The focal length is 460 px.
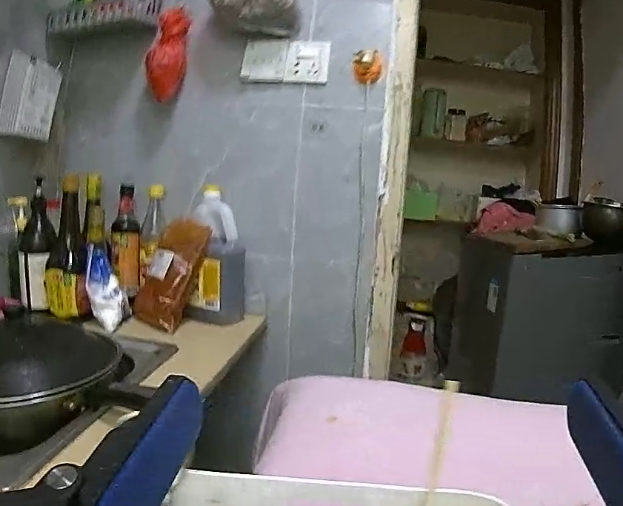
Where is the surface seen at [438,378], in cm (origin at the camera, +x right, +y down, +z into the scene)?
(52.4, 53.2, 181.7)

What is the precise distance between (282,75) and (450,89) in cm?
149.6

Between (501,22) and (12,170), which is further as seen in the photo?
(501,22)

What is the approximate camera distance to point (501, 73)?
2007mm

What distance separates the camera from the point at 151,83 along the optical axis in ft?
2.69

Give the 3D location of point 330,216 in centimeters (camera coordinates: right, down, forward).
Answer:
(3.5, -7.0, 87.6)

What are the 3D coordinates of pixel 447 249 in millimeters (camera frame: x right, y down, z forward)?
(657, -18, 2134)

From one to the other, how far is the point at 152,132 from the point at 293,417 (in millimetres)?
675

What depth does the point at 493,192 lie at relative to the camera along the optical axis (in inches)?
78.76

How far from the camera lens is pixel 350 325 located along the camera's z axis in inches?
35.43

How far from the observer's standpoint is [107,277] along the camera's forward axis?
0.79 m

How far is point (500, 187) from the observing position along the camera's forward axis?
2.06 meters

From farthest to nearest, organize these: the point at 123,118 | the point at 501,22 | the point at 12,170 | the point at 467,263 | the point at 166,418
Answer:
the point at 501,22, the point at 467,263, the point at 123,118, the point at 12,170, the point at 166,418

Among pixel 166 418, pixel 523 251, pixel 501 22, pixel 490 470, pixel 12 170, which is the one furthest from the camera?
pixel 501 22

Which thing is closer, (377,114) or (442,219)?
(377,114)

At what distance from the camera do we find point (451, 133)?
2.05 meters

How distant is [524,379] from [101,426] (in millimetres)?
1180

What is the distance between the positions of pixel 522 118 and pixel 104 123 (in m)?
1.92

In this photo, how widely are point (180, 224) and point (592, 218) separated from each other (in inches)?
47.78

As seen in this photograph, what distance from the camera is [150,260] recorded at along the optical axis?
852 millimetres

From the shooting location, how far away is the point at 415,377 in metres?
1.78

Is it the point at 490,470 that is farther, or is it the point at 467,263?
the point at 467,263

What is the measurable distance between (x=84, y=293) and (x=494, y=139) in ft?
6.27
